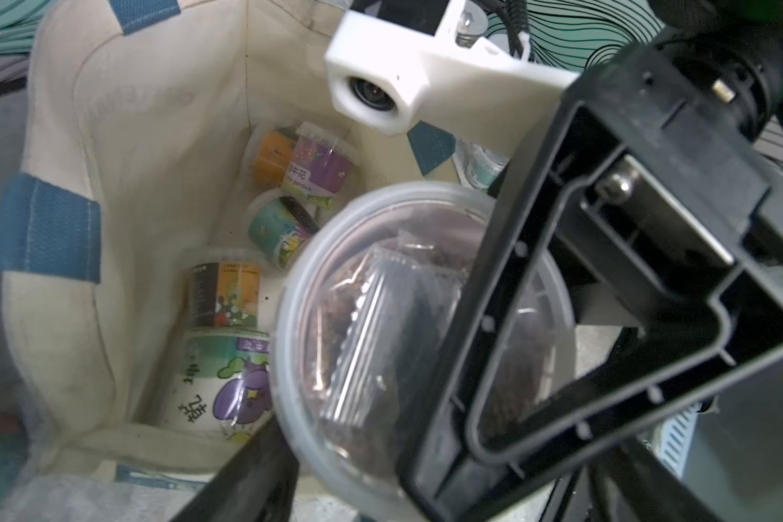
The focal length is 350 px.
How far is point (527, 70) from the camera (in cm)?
10.3
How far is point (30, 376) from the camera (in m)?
0.13
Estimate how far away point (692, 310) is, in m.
0.07
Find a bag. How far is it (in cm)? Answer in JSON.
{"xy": [179, 50], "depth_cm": 24.6}
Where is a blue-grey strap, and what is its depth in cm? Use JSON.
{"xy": [45, 229], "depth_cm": 14.4}
